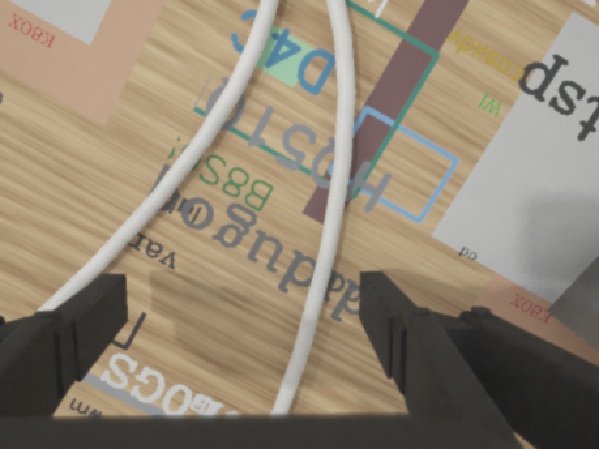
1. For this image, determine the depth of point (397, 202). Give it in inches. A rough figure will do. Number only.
7
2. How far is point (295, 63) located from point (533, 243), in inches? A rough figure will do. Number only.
4
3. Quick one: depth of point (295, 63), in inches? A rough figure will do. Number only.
6
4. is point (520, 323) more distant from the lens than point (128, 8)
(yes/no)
yes
